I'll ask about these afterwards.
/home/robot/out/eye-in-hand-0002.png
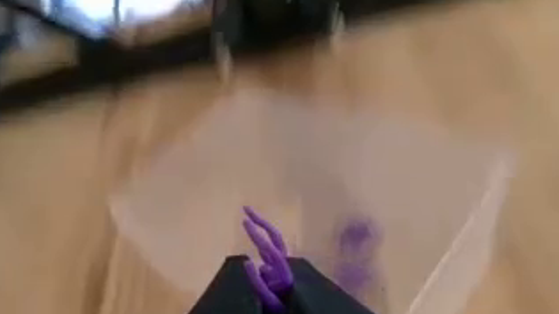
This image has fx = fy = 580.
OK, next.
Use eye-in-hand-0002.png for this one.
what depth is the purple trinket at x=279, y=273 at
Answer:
The estimated depth of the purple trinket at x=279, y=273 from the camera is 9.6 cm.
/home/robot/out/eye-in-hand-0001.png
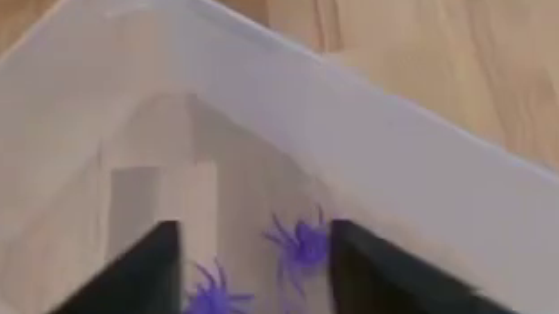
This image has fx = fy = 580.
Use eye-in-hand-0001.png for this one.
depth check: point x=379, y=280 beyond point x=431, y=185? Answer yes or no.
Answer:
No.
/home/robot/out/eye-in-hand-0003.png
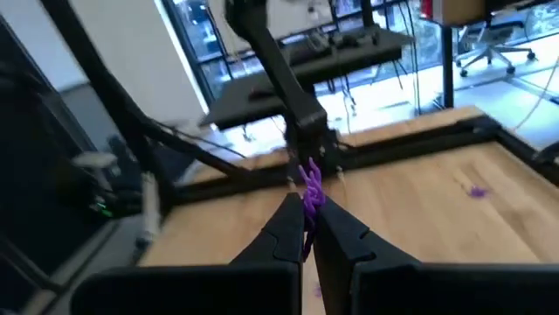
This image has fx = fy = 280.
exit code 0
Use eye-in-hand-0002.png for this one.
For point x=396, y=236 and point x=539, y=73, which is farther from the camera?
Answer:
Of the pair point x=396, y=236 and point x=539, y=73, the one farther out is point x=539, y=73.
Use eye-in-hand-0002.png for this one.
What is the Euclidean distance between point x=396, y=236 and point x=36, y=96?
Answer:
From point x=396, y=236 to point x=36, y=96 it is 41.6 cm.
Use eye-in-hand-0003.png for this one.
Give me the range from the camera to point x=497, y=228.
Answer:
The camera is separated from point x=497, y=228 by 39.1 cm.
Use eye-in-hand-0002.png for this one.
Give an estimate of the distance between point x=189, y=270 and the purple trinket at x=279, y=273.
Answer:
Measured in 3D, the distance from point x=189, y=270 to the purple trinket at x=279, y=273 is 27.3 cm.
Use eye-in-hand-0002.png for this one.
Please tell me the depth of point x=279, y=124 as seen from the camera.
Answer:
The depth at point x=279, y=124 is 38.4 cm.
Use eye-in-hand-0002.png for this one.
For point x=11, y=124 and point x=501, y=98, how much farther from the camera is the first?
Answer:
Along the optical axis, point x=11, y=124 lies beyond point x=501, y=98 by 15.8 cm.
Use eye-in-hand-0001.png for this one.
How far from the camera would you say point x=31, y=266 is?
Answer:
The camera sees point x=31, y=266 at a depth of 21.6 cm.
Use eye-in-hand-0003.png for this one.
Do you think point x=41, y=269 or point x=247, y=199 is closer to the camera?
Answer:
Weighing point x=41, y=269 against point x=247, y=199 for camera distance, the nearer is point x=247, y=199.
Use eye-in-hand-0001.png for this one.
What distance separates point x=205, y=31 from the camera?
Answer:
Relative to the camera, point x=205, y=31 sits at a depth of 22.3 cm.
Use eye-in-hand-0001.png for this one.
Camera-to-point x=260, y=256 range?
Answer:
The distance from the camera to point x=260, y=256 is 21.1 cm.
